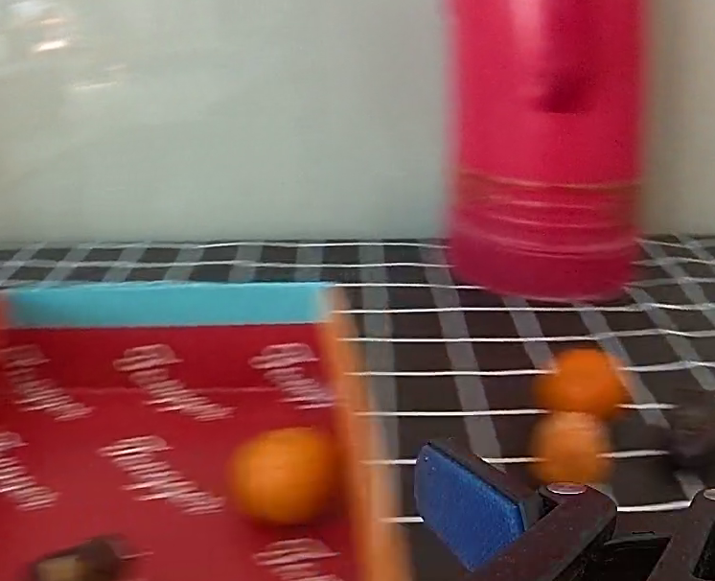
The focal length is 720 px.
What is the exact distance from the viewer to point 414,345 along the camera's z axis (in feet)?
1.349

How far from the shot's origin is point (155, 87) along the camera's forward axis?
55.0 centimetres

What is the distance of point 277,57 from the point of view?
1.792 feet

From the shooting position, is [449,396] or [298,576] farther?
[449,396]

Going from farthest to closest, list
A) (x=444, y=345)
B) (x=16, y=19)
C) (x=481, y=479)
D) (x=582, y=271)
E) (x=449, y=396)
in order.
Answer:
1. (x=16, y=19)
2. (x=582, y=271)
3. (x=444, y=345)
4. (x=449, y=396)
5. (x=481, y=479)

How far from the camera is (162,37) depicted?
53.6 centimetres

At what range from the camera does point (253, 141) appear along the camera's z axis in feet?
1.865

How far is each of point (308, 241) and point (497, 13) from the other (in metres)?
0.241

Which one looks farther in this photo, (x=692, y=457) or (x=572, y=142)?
(x=572, y=142)

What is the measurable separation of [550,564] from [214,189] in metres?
0.533

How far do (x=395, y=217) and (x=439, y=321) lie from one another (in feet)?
0.572

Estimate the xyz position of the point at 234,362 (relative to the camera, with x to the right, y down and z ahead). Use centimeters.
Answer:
(-6.0, 3.6, 34.9)

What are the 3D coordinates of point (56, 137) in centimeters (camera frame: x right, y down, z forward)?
(-25.4, -13.2, 56.0)

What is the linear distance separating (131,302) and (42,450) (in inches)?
3.33

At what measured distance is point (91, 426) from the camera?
1.038 ft

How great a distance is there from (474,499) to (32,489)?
0.732ft

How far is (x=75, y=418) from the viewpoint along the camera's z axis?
1.056 feet

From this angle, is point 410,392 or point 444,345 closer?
point 410,392

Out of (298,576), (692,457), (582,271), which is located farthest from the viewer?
(582,271)

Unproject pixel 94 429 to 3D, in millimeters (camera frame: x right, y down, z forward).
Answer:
(-121, 67, 315)

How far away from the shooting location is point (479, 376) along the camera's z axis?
0.381m

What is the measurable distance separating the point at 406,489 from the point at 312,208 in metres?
0.338

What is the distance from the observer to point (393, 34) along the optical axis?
21.39 inches
